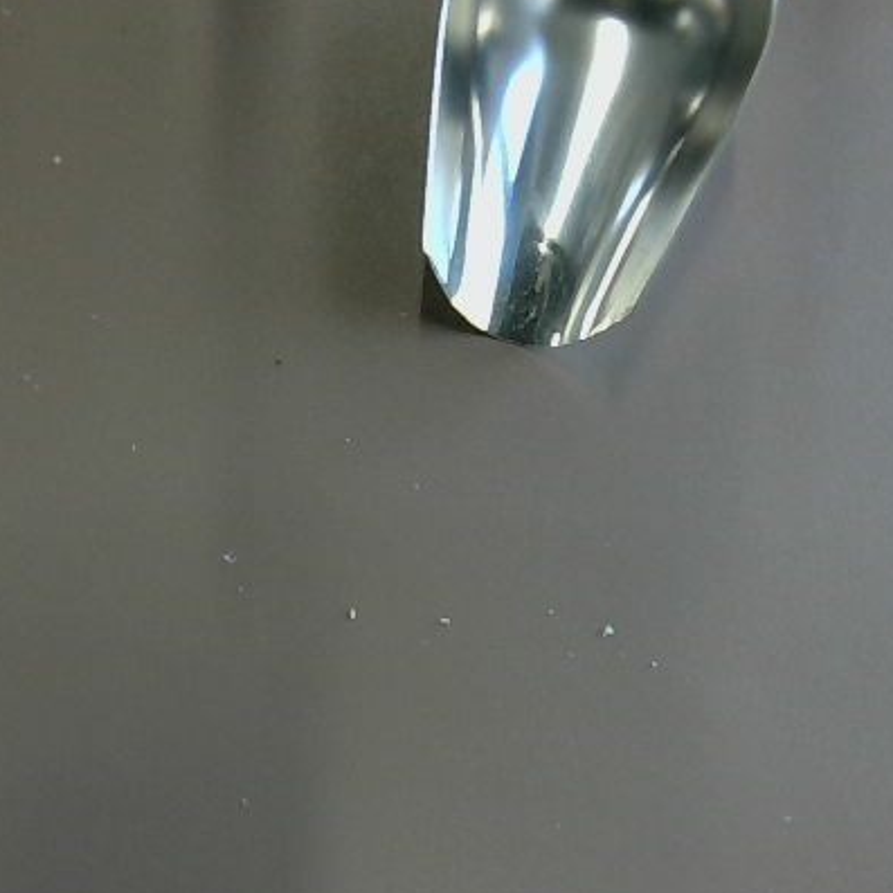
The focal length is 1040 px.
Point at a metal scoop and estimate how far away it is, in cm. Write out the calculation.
Position in the image: (583, 102)
Edges: (431, 150), (702, 170)
Span in pixels = sqrt((702 - 431)^2 + (170 - 150)^2) = 272 px
Real span ≈ 8.4 cm
Distance from the camera = focal length * real span / span in pixels = 1040 * 8.4 / 272 = 32.1 cm
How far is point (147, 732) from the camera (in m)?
0.32
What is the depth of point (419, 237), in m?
0.34
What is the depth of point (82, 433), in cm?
32.9
